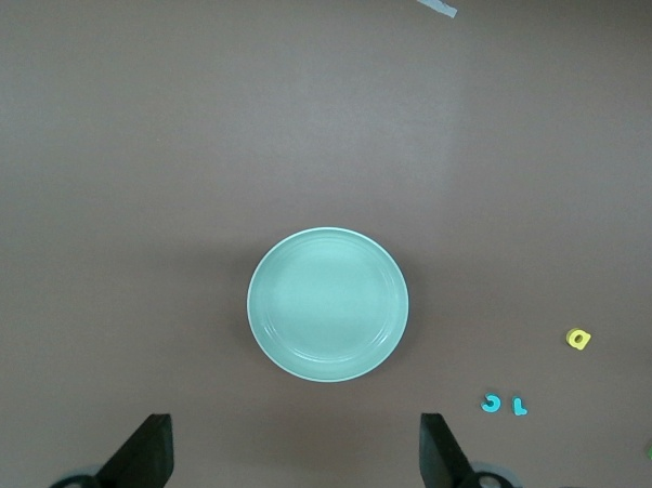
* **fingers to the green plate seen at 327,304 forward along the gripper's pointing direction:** 37.1 cm
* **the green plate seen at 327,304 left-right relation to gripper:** Right
